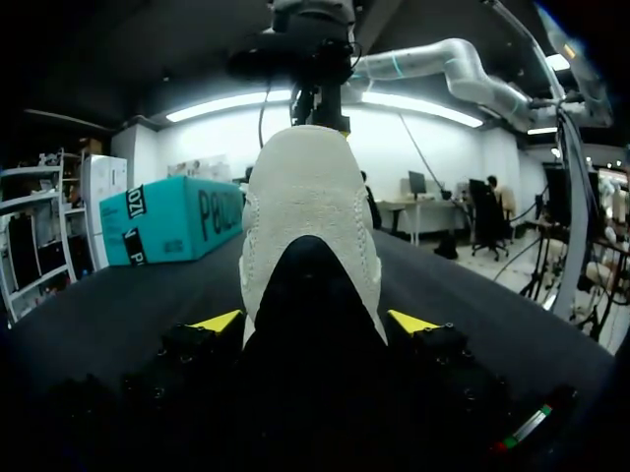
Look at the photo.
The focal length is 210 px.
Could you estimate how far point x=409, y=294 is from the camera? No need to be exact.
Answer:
Roughly 18 centimeters.
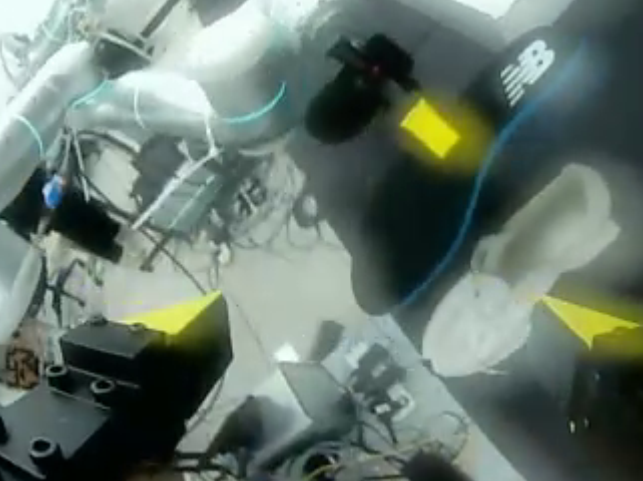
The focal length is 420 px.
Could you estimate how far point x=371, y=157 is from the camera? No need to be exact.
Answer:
Roughly 68 centimeters.
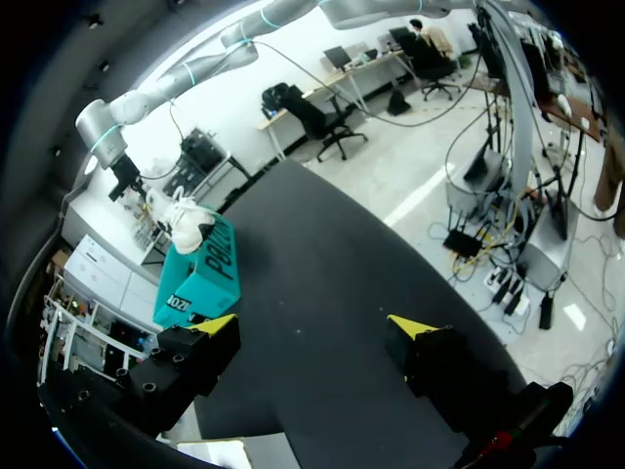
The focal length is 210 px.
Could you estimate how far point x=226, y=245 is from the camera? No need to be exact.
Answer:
Roughly 66 centimeters.
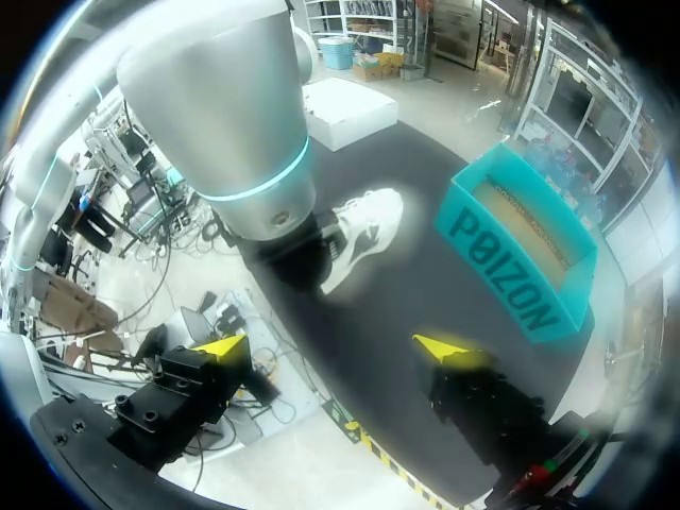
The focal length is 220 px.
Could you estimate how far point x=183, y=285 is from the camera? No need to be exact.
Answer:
Roughly 137 centimeters.
